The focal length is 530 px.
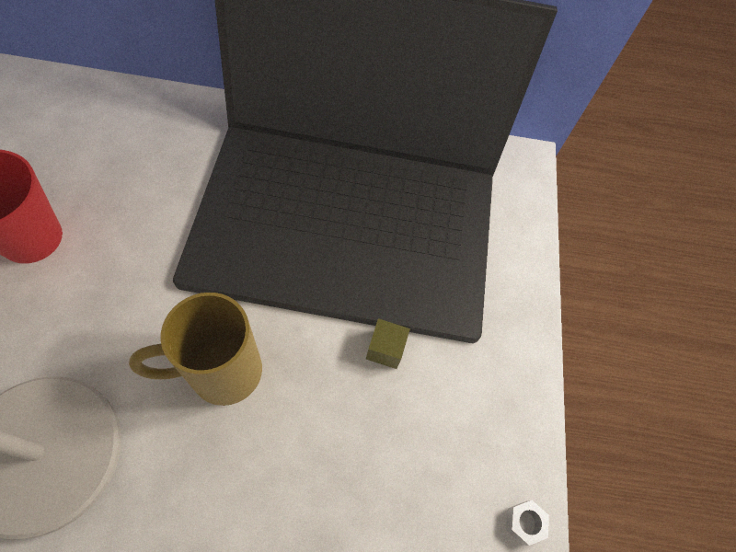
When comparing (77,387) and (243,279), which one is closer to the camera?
(77,387)

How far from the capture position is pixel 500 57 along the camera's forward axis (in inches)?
20.83

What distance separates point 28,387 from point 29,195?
0.578 feet

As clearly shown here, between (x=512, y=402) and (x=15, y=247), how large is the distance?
512mm

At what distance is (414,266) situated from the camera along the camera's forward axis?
1.898ft

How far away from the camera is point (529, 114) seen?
65.3 centimetres

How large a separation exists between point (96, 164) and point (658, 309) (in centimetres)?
154.8

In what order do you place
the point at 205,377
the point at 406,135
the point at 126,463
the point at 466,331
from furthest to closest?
the point at 406,135, the point at 466,331, the point at 126,463, the point at 205,377

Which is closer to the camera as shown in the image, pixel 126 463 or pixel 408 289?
pixel 126 463

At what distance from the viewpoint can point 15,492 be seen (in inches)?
17.69

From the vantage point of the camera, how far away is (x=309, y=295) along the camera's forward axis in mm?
553

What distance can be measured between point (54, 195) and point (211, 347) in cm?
26.0

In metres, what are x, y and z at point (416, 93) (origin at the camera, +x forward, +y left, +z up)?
(0.572, -0.052, 0.196)

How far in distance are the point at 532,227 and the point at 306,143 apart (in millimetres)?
286

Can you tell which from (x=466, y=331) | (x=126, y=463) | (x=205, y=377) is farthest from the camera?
(x=466, y=331)

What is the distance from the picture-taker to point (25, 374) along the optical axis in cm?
50.6

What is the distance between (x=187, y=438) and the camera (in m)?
0.493

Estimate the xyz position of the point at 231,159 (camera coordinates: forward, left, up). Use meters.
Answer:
(0.621, 0.159, 0.136)

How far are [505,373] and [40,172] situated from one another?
56.1 centimetres

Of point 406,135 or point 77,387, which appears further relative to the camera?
point 406,135

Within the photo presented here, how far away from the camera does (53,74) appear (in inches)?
26.42

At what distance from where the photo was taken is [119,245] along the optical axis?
57.4cm

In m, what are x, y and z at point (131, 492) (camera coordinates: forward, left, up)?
(0.469, 0.209, -0.191)
